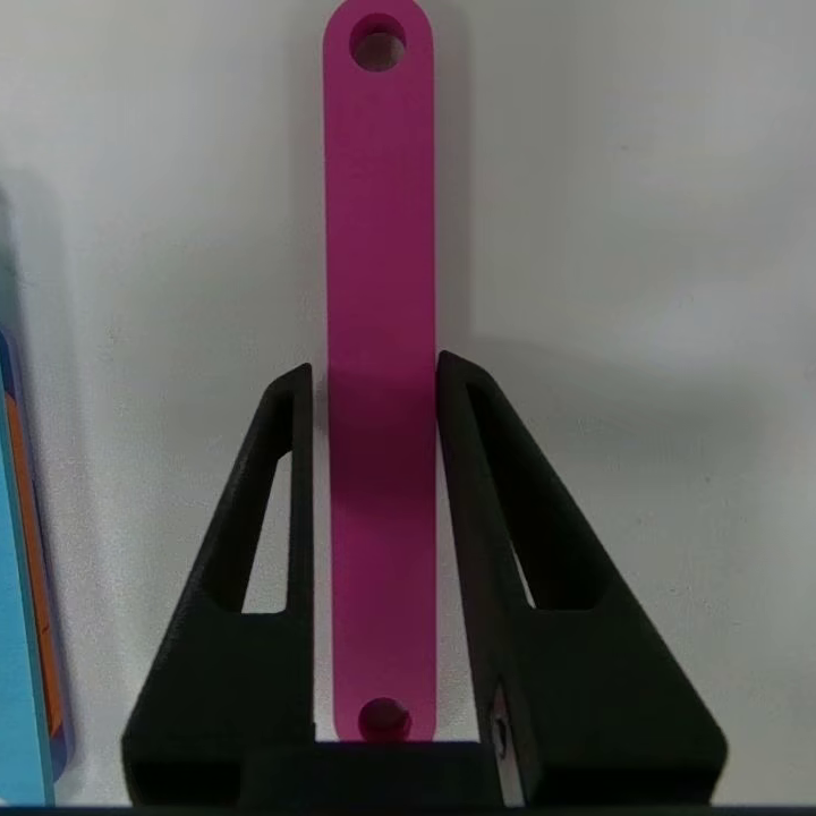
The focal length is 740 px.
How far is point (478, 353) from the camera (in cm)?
12.7
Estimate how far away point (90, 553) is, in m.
0.135
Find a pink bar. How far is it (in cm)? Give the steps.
Position in the image: (375, 100)
Endpoints: (329, 370), (434, 369)
Size in pixels = sqrt((434 - 329)^2 + (370 - 369)^2) = 105 px
Physical size ≈ 1.7 cm
Depth = focal length * physical size / size in pixels = 740 * 1.7 / 105 = 12.0 cm
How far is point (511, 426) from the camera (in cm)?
10.5
